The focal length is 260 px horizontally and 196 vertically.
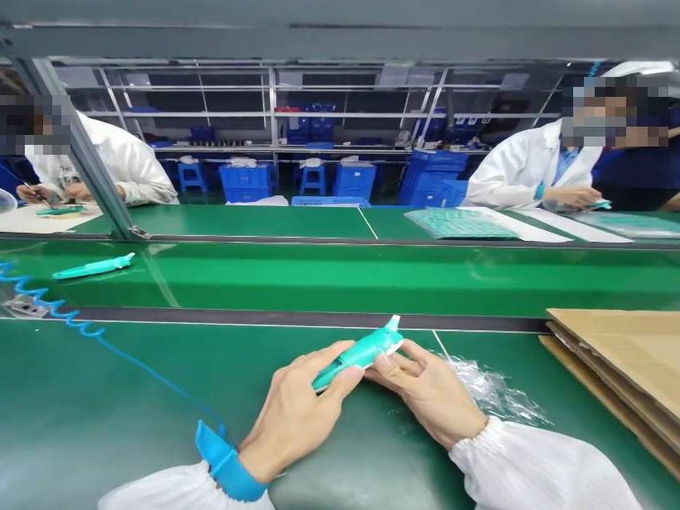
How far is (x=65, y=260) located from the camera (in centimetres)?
80.7

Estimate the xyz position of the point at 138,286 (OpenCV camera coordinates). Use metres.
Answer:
(-0.680, 0.137, 0.759)

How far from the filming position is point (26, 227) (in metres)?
0.624

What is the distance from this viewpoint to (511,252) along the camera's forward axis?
1.405m

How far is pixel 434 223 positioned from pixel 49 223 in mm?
1182

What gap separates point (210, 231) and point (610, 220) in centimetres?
146.0

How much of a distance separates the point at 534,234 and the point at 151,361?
3.224 feet

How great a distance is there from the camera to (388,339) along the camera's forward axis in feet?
0.953

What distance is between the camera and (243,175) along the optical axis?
2.798 metres

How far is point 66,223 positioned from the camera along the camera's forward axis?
0.679m

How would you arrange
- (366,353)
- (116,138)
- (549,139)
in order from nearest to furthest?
(366,353) < (116,138) < (549,139)

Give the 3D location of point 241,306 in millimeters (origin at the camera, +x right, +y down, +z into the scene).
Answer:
(-621, 430, 1512)

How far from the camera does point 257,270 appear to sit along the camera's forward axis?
1.368m

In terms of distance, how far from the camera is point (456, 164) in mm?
2846

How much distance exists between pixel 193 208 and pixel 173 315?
854 millimetres

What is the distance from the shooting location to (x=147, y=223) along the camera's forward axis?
0.982 m

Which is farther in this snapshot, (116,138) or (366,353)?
(116,138)

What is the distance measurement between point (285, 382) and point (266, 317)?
0.547ft

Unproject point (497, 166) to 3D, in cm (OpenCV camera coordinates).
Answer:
(56.5, -42.7, 110.2)

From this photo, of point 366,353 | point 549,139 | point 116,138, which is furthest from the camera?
point 549,139

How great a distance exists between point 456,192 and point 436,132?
2.660 metres
